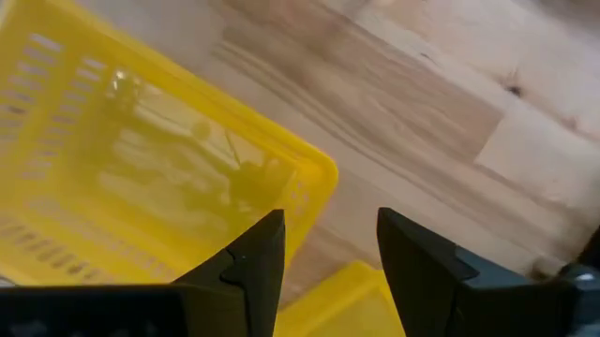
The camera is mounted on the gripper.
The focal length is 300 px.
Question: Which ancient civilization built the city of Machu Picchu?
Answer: The Inca civilization built Machu Picchu.

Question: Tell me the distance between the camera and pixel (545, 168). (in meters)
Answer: About 0.185 meters.

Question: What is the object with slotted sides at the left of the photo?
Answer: A plastic basket

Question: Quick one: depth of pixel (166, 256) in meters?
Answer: About 0.189 meters.

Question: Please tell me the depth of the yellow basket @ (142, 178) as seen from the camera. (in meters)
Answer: About 0.186 meters.

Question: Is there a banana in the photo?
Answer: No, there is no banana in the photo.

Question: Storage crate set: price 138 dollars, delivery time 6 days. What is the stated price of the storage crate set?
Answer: 138 dollars

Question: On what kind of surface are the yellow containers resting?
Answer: The yellow containers are resting on a wooden surface.

